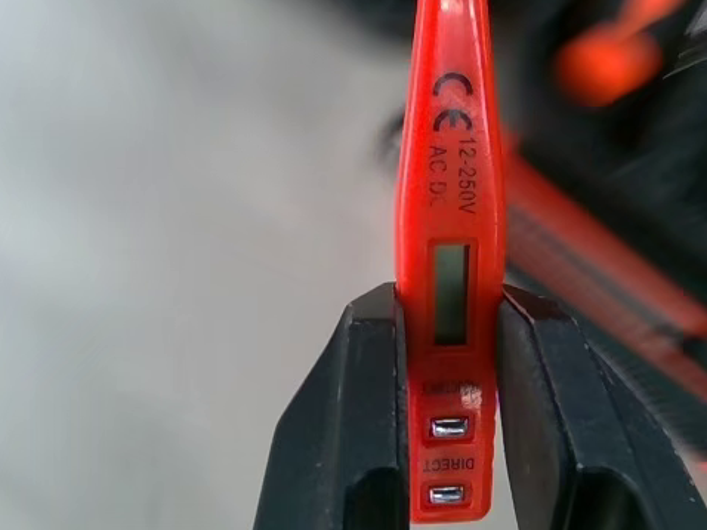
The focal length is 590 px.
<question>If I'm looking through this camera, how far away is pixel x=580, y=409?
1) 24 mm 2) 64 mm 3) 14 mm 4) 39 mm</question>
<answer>2</answer>
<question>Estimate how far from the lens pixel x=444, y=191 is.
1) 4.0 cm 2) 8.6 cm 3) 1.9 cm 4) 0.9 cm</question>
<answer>2</answer>
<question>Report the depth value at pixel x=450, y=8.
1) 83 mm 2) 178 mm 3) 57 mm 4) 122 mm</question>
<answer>1</answer>
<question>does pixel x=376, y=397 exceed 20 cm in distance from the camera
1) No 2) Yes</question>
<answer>1</answer>
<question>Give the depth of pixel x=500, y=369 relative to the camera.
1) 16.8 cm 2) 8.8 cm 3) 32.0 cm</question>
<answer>2</answer>
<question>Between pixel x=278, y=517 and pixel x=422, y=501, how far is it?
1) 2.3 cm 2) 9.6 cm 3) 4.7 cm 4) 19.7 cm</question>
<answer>3</answer>
